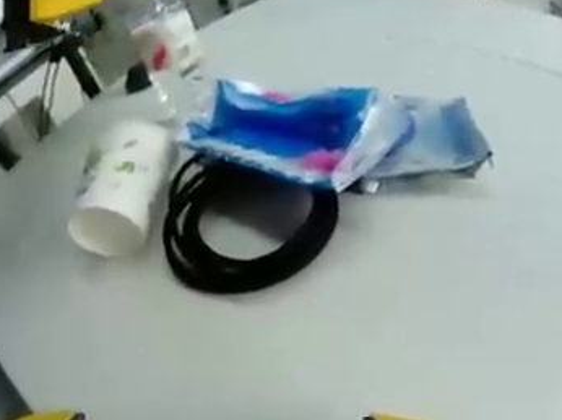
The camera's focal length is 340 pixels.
From the camera, how far is the surface at (177,398) (inches)? Number only.

5

Where along the depth axis is the surface at (411,88), counting from the camera (inches)? Number only.

12

Give me the depth of the surface at (197,101). Give it in inches. Number only.

13

Camera distance of the surface at (317,339) (inches)? Number only.

6

Report the depth value at the surface at (159,42). Give it in inches. Number only.

11

Depth comparison between the surface at (59,380) and the surface at (33,299): which is farther?

surface at (33,299)

